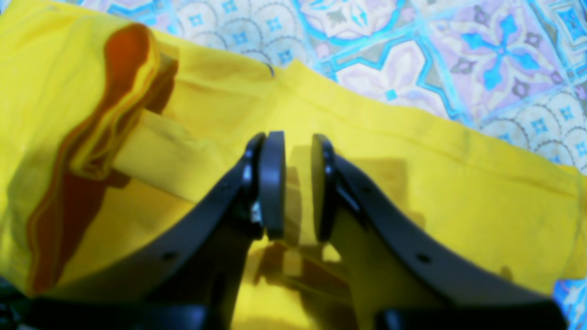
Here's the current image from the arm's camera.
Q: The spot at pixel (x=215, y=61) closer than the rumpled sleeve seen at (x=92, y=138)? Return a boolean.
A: False
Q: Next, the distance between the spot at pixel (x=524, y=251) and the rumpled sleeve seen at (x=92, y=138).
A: 26.1 cm.
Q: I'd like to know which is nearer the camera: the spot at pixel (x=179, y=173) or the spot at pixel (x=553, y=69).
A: The spot at pixel (x=179, y=173).
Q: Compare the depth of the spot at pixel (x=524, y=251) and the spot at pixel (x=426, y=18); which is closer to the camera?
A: The spot at pixel (x=524, y=251).
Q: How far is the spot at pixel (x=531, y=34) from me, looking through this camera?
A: 18.9 cm.
